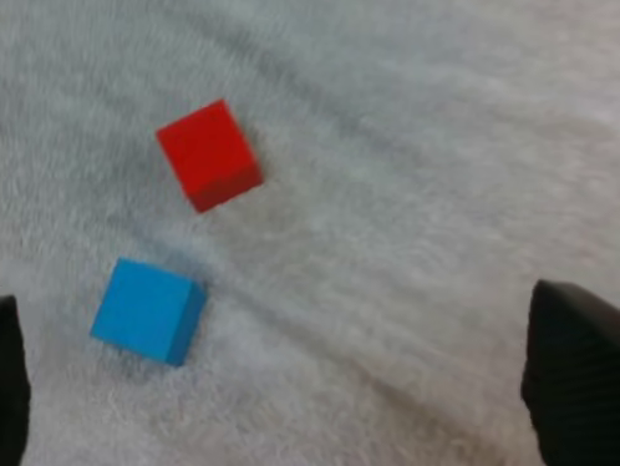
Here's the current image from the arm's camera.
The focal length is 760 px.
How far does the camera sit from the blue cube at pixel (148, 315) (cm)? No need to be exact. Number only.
35
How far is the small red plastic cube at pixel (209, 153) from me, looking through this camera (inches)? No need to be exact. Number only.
15
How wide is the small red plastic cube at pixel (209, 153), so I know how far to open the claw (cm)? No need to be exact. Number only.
4
